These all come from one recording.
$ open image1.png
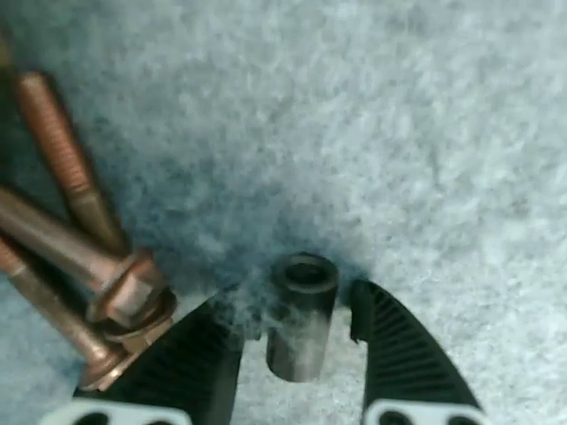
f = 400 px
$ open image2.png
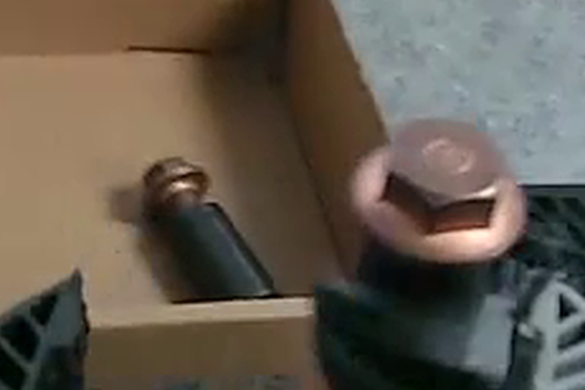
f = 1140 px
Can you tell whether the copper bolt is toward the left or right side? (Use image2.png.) right
